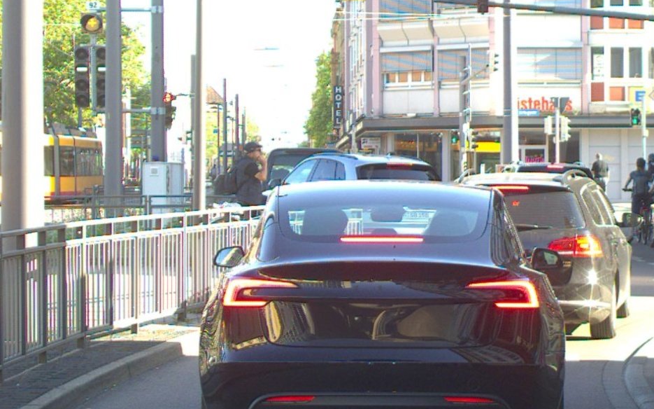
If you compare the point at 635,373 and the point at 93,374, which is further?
the point at 635,373

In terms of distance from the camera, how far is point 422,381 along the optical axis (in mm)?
11295

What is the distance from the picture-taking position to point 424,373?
1127 cm

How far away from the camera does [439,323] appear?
11330 millimetres

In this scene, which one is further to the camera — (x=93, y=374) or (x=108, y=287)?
(x=108, y=287)

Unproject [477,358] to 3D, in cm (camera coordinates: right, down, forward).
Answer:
(71, 73, 1136)

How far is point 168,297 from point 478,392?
29.1 feet

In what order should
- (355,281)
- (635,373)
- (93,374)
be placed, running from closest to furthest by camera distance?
(355,281) < (93,374) < (635,373)

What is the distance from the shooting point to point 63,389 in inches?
591

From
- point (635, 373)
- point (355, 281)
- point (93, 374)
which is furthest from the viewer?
point (635, 373)

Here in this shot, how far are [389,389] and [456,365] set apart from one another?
0.33 meters

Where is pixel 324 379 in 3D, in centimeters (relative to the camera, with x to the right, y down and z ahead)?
(-1, 83, 1134)

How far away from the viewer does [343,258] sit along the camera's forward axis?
11517 mm

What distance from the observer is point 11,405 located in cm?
1414

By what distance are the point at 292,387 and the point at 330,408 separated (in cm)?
21

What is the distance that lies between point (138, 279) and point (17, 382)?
3.69 metres

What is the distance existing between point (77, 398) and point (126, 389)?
1501 mm

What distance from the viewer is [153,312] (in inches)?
767

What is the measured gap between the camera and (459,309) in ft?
37.6

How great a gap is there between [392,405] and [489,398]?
1.58 ft

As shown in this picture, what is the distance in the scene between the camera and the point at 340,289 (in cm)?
1125

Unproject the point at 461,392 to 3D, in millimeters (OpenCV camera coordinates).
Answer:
(636, 880, 11295)
